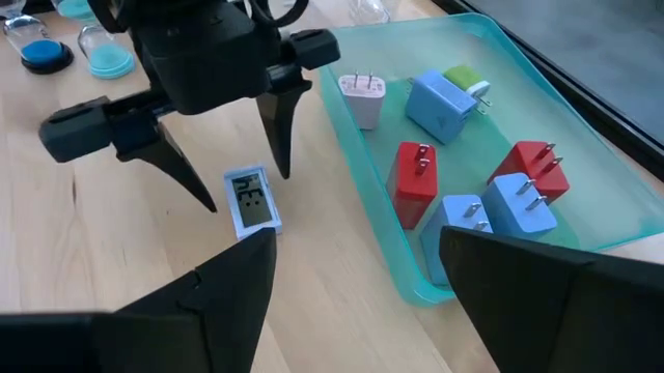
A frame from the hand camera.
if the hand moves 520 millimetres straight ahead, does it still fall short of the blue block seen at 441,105 No.
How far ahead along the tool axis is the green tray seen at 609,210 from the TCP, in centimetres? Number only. 15.2
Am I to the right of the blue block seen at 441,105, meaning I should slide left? No.
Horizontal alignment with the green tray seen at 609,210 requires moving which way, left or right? right
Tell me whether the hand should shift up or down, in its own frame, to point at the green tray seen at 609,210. down
